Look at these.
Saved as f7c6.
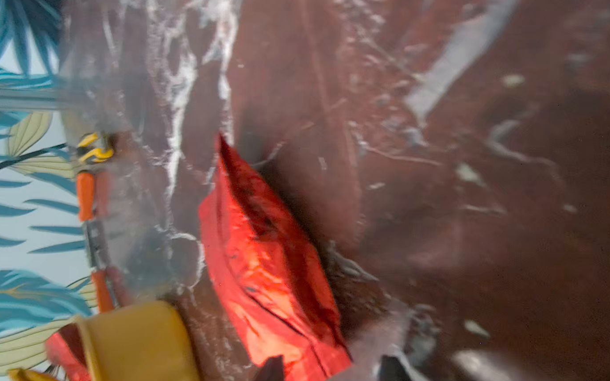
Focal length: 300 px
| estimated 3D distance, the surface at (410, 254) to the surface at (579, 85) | 2.2 inches |
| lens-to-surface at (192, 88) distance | 7.4 inches |
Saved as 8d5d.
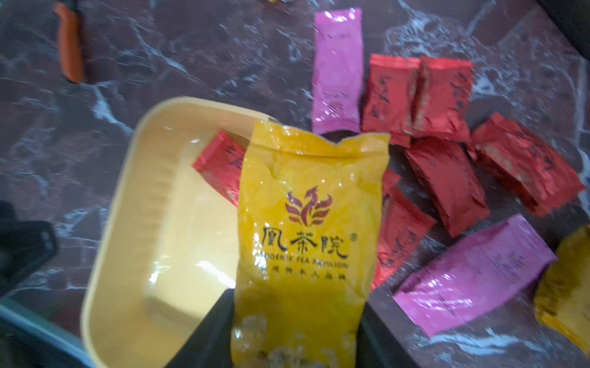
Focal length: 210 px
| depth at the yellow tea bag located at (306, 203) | 2.8 inches |
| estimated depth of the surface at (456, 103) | 8.6 inches |
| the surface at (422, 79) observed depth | 9.2 inches |
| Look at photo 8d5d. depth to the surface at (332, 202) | 2.8 inches |
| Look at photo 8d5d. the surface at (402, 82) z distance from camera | 9.0 inches |
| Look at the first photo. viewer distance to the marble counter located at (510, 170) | 2.7 inches |
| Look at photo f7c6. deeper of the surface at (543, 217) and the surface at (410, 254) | The surface at (410, 254) |
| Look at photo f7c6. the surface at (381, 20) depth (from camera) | 3.5 inches |
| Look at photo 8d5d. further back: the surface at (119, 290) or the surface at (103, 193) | The surface at (103, 193) |
